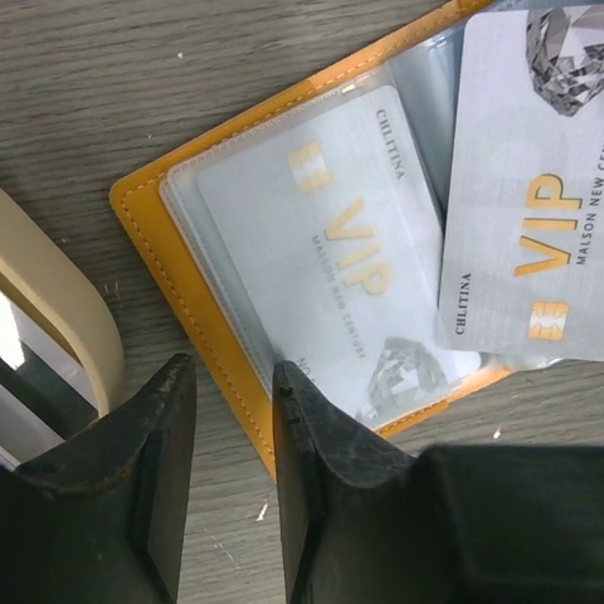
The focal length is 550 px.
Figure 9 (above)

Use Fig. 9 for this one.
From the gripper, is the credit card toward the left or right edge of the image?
right

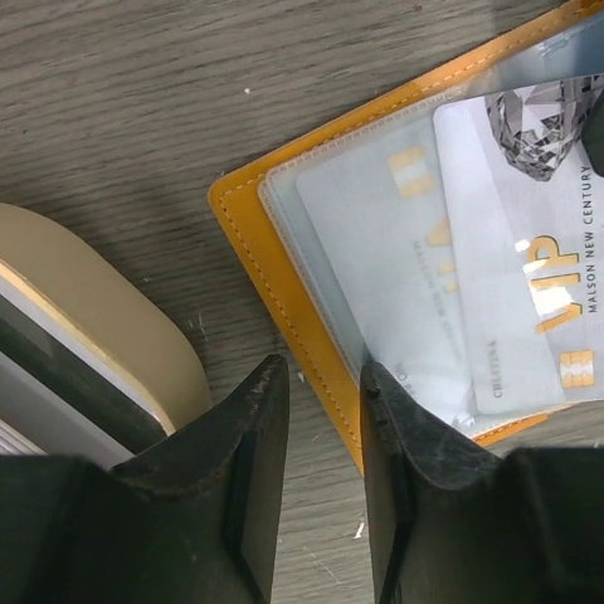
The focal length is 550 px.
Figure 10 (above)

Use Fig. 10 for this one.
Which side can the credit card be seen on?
right

